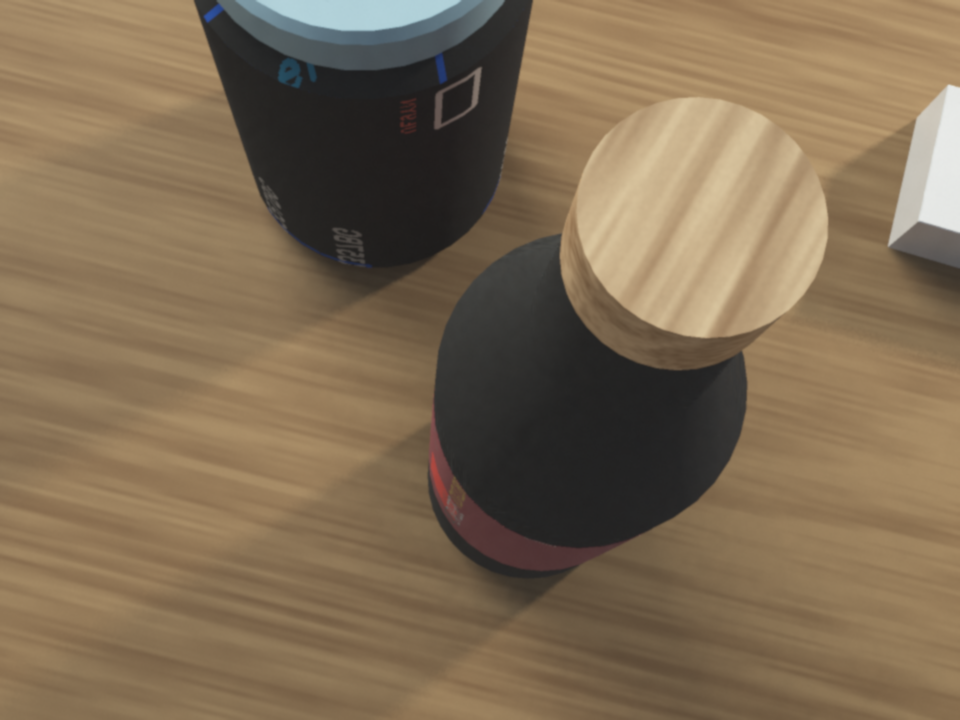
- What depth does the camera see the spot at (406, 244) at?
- 14.1 in
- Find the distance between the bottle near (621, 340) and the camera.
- 6.1 in
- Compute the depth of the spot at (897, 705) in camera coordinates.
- 14.2 in
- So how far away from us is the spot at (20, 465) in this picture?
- 14.3 in
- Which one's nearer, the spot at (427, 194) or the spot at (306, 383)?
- The spot at (427, 194)
